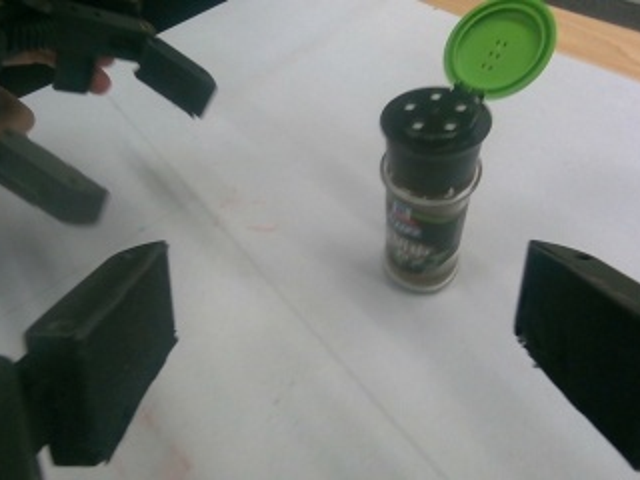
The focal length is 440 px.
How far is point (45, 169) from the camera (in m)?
0.16
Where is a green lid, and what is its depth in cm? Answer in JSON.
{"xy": [501, 43], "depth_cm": 17.0}
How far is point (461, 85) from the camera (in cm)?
16.7
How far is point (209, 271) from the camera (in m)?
0.27
